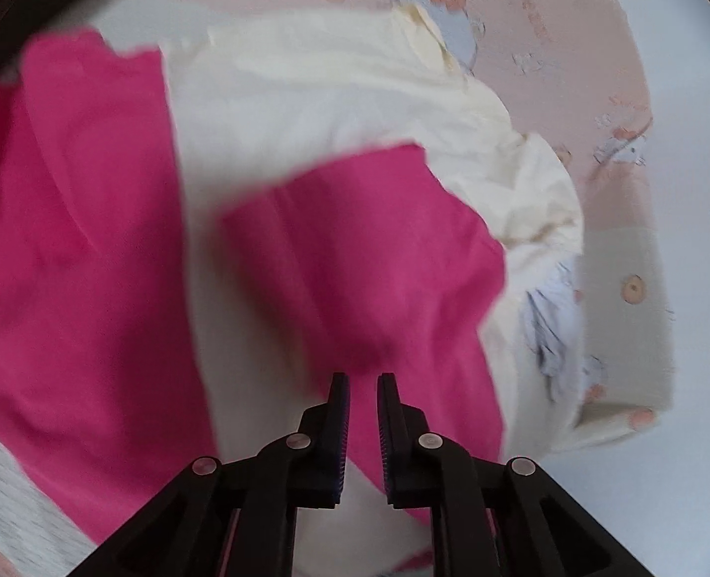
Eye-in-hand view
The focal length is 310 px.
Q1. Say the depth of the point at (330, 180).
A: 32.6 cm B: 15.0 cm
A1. B

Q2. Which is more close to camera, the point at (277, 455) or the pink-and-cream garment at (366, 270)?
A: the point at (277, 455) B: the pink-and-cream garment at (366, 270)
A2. A

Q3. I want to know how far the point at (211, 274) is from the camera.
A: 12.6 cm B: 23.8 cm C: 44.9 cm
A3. A

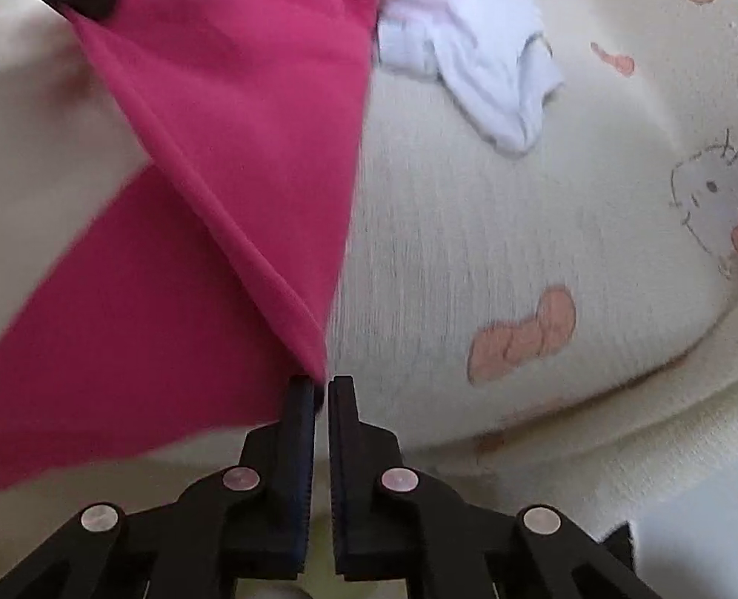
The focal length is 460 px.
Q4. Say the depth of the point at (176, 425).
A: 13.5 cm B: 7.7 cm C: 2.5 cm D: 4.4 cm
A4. A

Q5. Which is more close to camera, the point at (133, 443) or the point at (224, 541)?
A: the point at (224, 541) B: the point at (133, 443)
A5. A

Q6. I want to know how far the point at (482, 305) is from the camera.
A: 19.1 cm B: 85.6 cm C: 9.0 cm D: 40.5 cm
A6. A

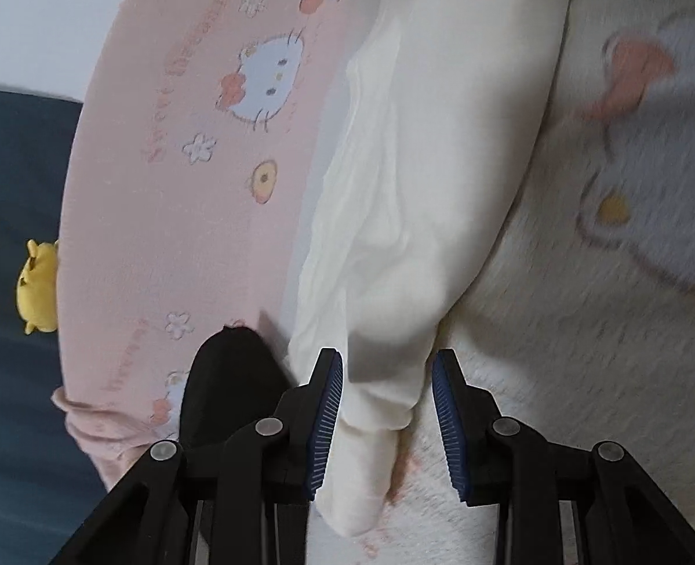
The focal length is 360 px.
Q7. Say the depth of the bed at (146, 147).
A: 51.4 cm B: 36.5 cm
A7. A

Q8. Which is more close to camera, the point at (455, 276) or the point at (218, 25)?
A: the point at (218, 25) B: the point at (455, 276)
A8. B

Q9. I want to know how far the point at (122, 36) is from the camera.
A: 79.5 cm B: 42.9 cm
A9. B

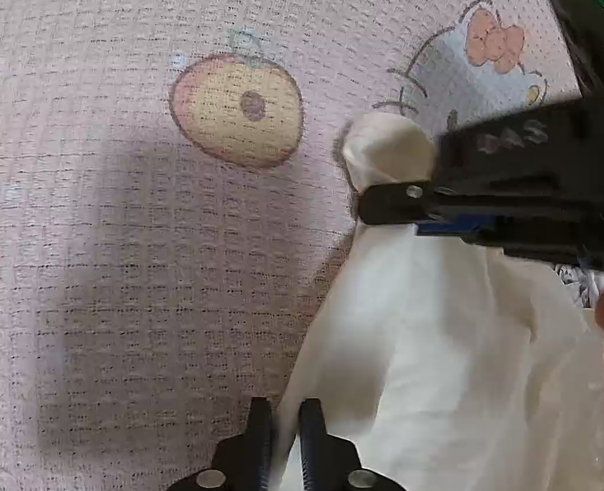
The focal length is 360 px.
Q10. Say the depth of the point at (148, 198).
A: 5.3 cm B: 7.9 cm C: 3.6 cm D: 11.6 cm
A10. D

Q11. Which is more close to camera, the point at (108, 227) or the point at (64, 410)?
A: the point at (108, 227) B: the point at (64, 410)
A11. B

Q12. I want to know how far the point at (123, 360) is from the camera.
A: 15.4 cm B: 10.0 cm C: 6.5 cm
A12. B

